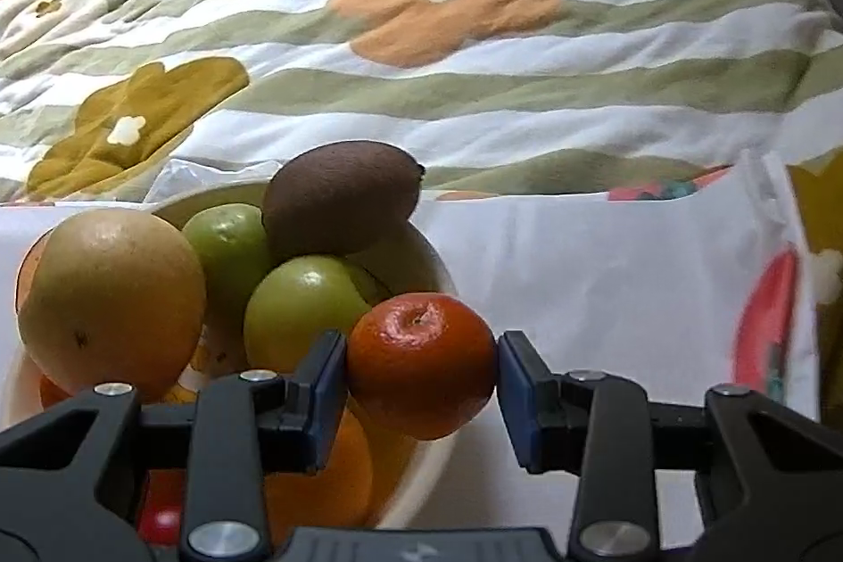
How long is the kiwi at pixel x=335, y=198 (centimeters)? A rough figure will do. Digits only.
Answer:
6
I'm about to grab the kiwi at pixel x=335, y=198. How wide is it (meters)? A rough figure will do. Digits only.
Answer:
0.04
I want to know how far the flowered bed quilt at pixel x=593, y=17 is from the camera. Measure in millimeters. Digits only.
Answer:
727
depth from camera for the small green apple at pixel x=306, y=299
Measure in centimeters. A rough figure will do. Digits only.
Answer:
23
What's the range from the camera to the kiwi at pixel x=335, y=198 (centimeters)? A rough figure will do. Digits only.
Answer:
25
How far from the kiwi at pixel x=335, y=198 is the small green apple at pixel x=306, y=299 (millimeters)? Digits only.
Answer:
42
